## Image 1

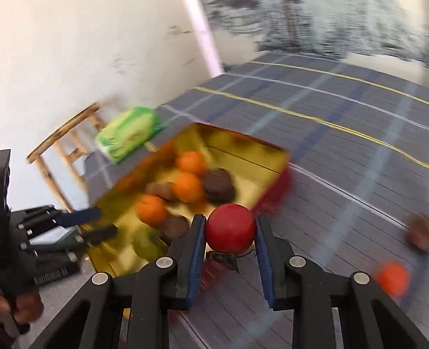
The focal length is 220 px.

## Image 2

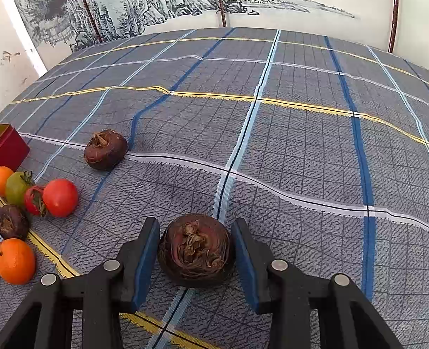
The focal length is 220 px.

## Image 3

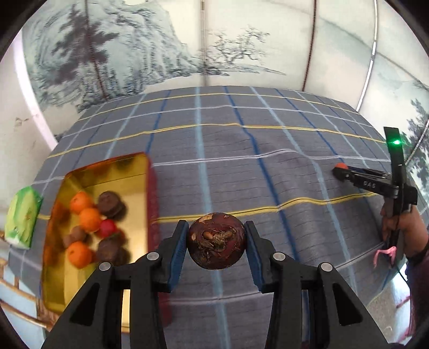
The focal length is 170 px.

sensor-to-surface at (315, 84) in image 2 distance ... 0.227 meters.
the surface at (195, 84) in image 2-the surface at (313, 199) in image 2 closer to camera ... The surface at (313, 199) in image 2.
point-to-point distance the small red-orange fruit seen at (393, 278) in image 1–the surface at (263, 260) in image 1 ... 0.137 meters.
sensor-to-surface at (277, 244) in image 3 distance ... 0.191 meters.
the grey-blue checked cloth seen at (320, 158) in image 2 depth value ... 0.158 meters.
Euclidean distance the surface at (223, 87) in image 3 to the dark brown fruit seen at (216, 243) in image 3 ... 0.605 meters.
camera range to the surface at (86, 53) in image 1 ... 0.760 meters.
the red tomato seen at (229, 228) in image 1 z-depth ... 0.105 meters.
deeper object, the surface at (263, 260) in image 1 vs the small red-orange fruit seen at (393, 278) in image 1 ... The small red-orange fruit seen at (393, 278) in image 1.
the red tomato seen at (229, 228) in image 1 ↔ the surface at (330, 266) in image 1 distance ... 0.135 meters.
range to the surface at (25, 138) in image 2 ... 0.251 meters.
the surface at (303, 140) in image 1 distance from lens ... 0.304 meters.
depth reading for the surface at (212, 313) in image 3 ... 0.139 meters.
